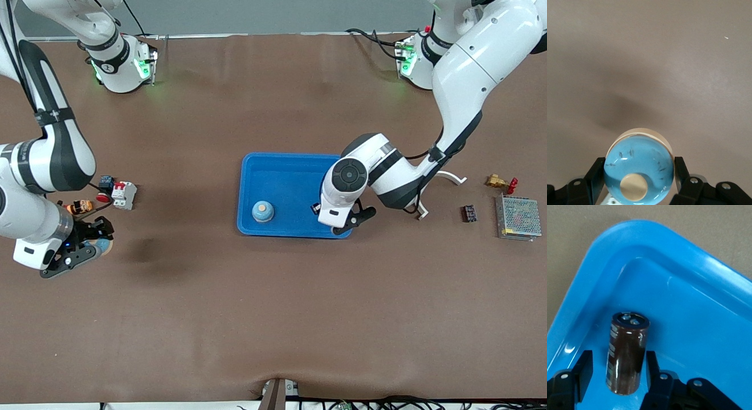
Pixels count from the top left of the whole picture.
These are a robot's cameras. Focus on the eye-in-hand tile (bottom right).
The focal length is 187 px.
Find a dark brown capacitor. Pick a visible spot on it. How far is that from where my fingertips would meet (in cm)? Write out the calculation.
Where the fingertips would meet: pixel (618, 367), depth ≈ 16.4 cm
Dark brown capacitor: pixel (628, 352), depth ≈ 13.6 cm
Ahead = object depth − fingertip depth = 13.6 − 16.4 = -2.8 cm
Right of the fingertips ≈ 0.9 cm
Down from the fingertips ≈ -2.1 cm
Total distance = √(ahead² + right² + down²) = √((-2.8)² + 0.9² + (-2.1)²) = 3.6 cm
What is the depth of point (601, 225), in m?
0.142
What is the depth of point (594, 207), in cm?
13.9
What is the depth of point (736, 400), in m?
0.170
